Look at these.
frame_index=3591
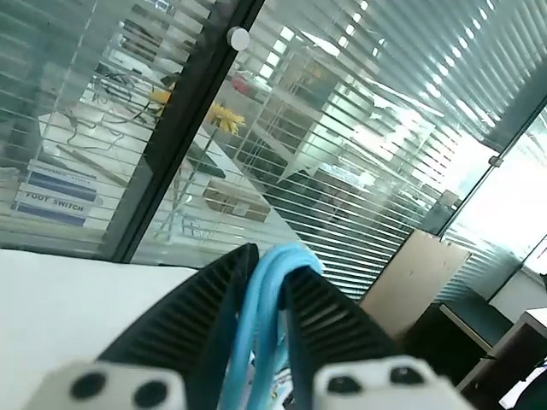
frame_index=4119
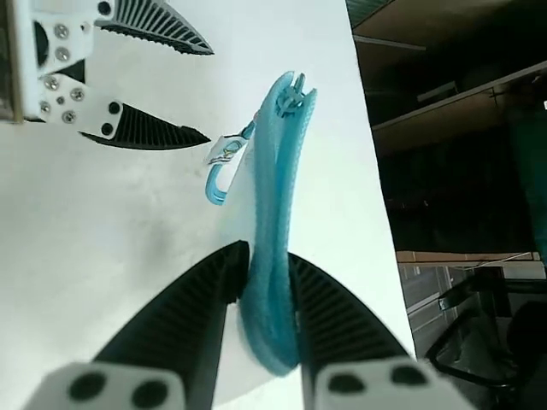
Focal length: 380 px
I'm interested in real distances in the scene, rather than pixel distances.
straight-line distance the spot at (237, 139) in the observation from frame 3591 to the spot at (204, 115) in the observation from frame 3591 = 10.3 centimeters
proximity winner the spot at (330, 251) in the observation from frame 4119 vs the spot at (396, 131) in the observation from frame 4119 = the spot at (330, 251) in the observation from frame 4119
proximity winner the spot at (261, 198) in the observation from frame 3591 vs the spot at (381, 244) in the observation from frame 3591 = the spot at (261, 198) in the observation from frame 3591
